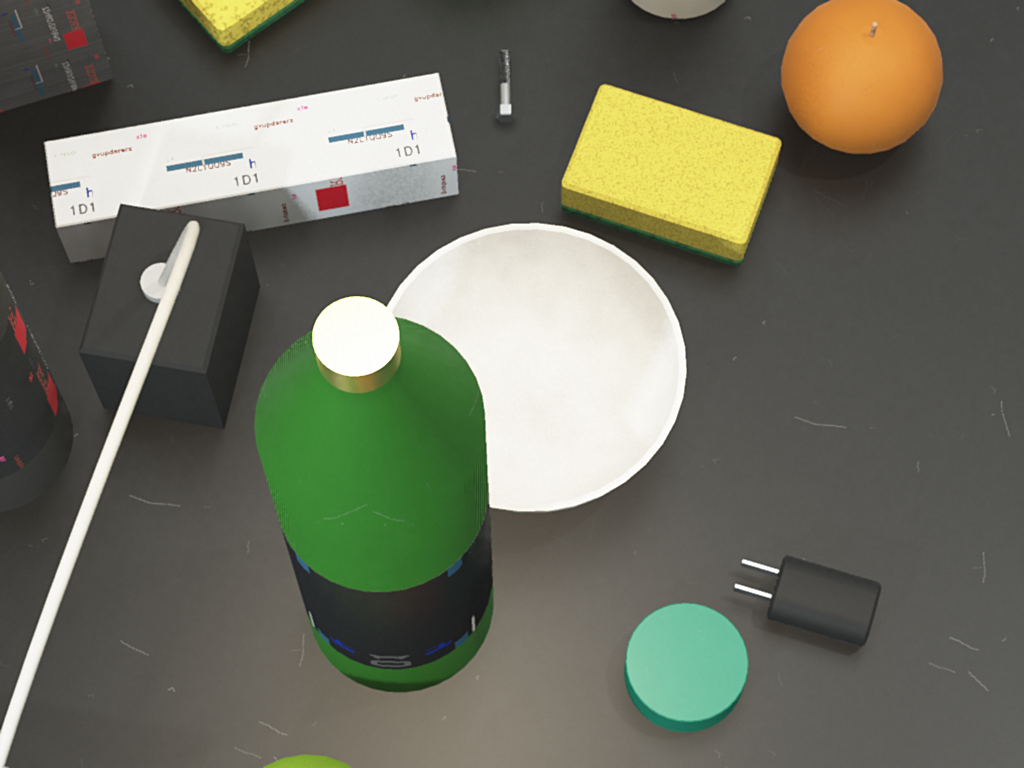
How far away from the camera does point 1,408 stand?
39.96 inches

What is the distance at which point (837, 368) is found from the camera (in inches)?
44.64

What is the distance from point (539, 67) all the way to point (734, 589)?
0.303m

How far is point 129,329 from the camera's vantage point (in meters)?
1.064

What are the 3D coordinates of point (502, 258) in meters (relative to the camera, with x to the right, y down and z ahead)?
(-0.005, -0.061, 1.123)

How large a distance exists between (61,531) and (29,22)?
0.251 metres

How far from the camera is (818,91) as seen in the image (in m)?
1.128

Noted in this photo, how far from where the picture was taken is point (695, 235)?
1.139 meters

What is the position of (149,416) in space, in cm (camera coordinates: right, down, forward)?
(-17.7, 1.6, 112.4)

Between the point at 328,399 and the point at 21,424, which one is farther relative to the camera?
the point at 21,424

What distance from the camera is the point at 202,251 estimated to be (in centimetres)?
107.9

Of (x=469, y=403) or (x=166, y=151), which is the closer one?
(x=469, y=403)

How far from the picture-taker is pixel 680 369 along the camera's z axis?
1.081 meters

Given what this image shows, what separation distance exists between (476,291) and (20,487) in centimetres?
23.9

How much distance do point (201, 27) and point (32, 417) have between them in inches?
10.41

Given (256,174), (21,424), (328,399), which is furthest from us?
(256,174)

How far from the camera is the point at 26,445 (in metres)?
1.060
